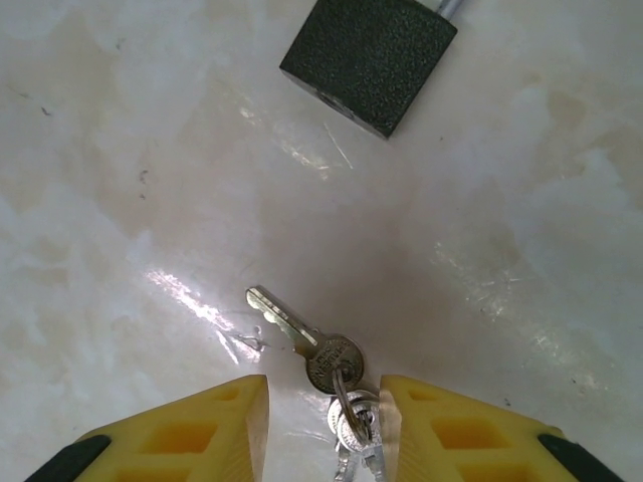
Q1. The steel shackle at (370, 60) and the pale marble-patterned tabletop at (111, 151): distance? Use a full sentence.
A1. From the steel shackle at (370, 60) to the pale marble-patterned tabletop at (111, 151) it is 7.8cm.

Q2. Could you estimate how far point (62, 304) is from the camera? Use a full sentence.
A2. The estimated depth of point (62, 304) from the camera is 12.3cm.

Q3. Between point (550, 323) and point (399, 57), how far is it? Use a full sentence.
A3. Point (399, 57) and point (550, 323) sit about 7.7cm from each other.

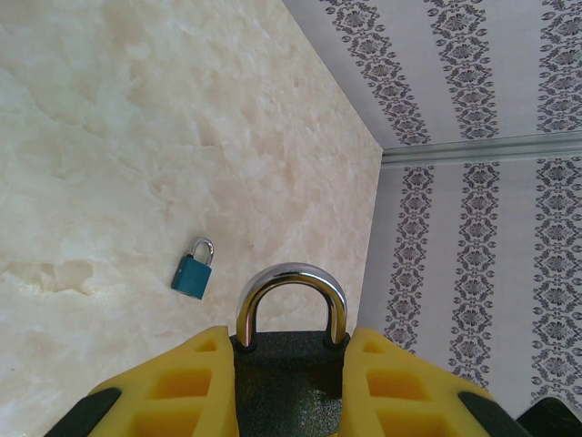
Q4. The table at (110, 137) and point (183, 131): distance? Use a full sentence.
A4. From the table at (110, 137) to point (183, 131) it is 7.9cm.

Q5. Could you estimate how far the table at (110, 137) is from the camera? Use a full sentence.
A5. The estimated depth of the table at (110, 137) from the camera is 30.2cm.

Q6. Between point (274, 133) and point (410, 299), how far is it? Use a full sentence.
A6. Point (410, 299) and point (274, 133) sit about 48.7cm from each other.

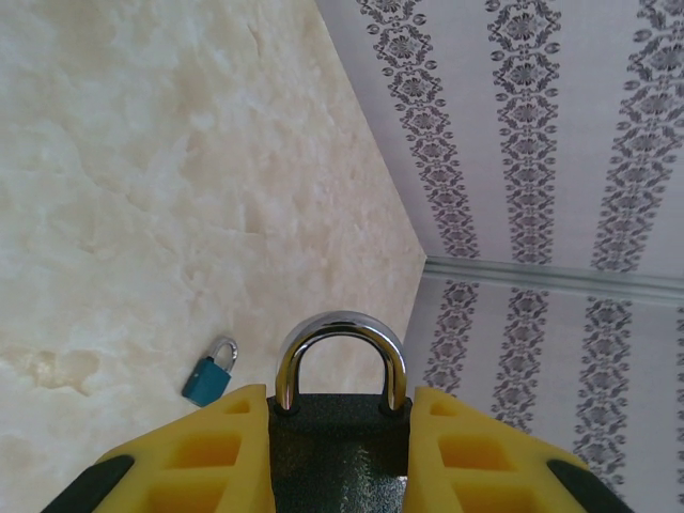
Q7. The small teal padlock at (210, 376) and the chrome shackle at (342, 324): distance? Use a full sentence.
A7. From the small teal padlock at (210, 376) to the chrome shackle at (342, 324) it is 30.6cm.

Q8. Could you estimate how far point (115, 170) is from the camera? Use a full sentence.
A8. The estimated depth of point (115, 170) from the camera is 27.8cm.

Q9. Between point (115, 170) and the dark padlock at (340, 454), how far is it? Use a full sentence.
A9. The dark padlock at (340, 454) and point (115, 170) sit about 26.3cm from each other.

